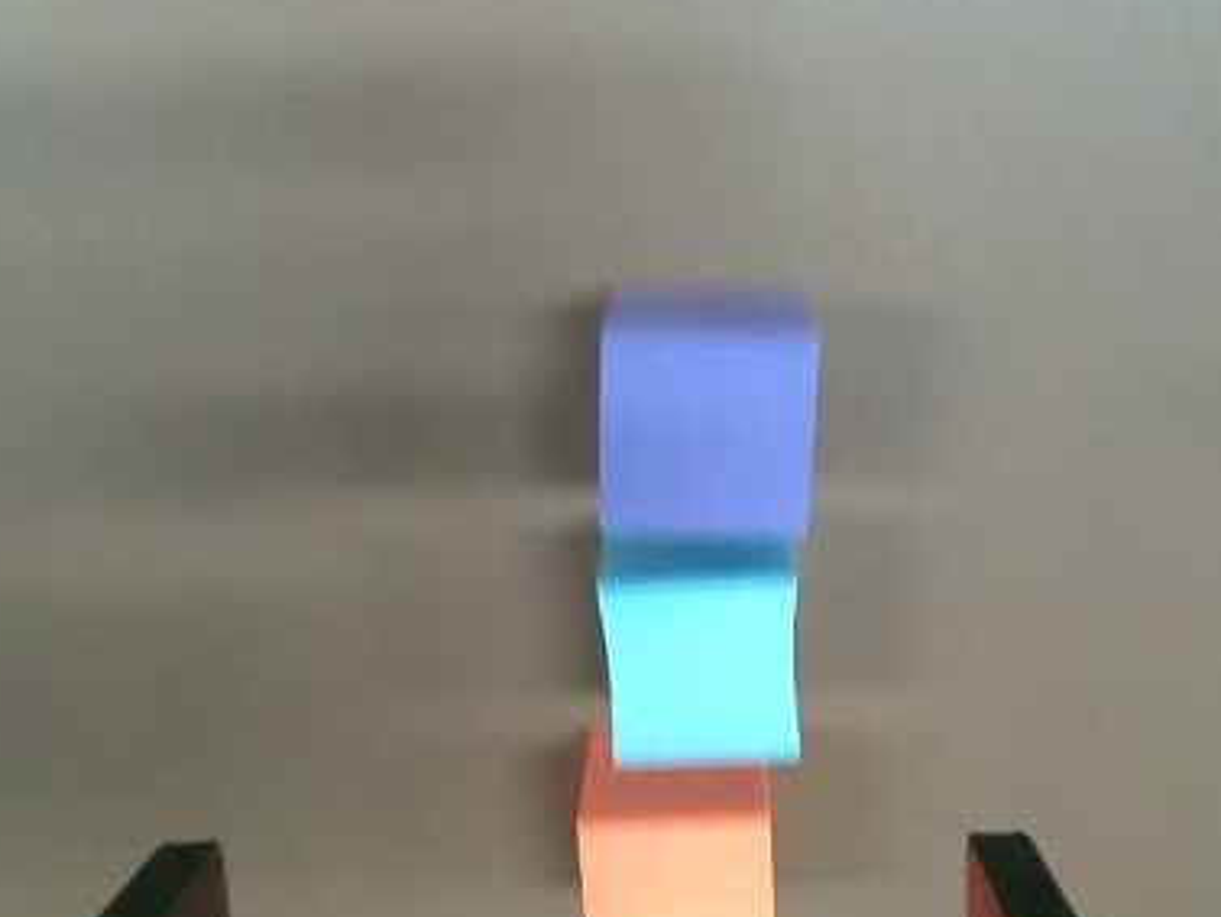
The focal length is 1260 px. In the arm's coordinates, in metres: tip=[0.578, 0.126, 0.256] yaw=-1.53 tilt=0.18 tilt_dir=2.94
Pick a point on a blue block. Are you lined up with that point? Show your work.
Blue block: at (697, 652)
Where the gripper would land: (666, 409)
Gap right in the image: about 0.008 m
Gap up in the image: about -0.076 m
Image right, in the arm's axes = (cos(yaw), sin(yaw)) = (cos(-1.53), sin(-1.53)) = (0.041, -0.999)
Image up, in the arm's axes = (-sin(yaw), cos(yaw)) = (0.999, 0.041)
Move = gap right * image right + gap up * image up = 0.008 * (0.041, -0.999) + (-0.076) * (0.999, 0.041) = (-0.076, -0.011) m
Goal = tip + move = (0.578, 0.126) + (-0.076, -0.011) = (0.502, 0.115) m
Distance to move = sqrt((-0.076)^2 + (-0.011)^2) = 0.077 m
Lined up (within 0.02 m)? 0.077 >= 0.02, so no
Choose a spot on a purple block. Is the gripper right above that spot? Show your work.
Purple block: at (710, 416)
Where the gripper would land: (666, 409)
Gap right in the image: about 0.012 m
Gap up in the image: about -0.001 m
Image right, in the arm's axes = (cos(yaw), sin(yaw)) = (cos(-1.53), sin(-1.53)) = (0.041, -0.999)
Image up, in the arm's axes = (-sin(yaw), cos(yaw)) = (0.999, 0.041)
Move = gap right * image right + gap up * image up = 0.012 * (0.041, -0.999) + (-0.001) * (0.999, 0.041) = (-0.001, -0.012) m
Goal = tip + move = (0.578, 0.126) + (-0.001, -0.012) = (0.577, 0.114) m
Distance to move = sqrt((-0.001)^2 + (-0.012)^2) = 0.012 m
Lined up (within 0.02 m)? 0.012 < 0.02, so yes
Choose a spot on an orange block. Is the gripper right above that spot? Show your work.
Orange block: at (678, 892)
Where the gripper would land: (666, 409)
Gap right in the image: about 0.001 m
Gap up in the image: about -0.164 m
Image right, in the arm's axes = (cos(yaw), sin(yaw)) = (cos(-1.53), sin(-1.53)) = (0.041, -0.999)
Image up, in the arm's axes = (-sin(yaw), cos(yaw)) = (0.999, 0.041)
Move = gap right * image right + gap up * image up = 0.001 * (0.041, -0.999) + (-0.164) * (0.999, 0.041) = (-0.164, -0.008) m
Goal = tip + move = (0.578, 0.126) + (-0.164, -0.008) = (0.414, 0.118) m
Distance to move = sqrt((-0.164)^2 + (-0.008)^2) = 0.164 m
Lined up (within 0.02 m)? 0.164 >= 0.02, so no
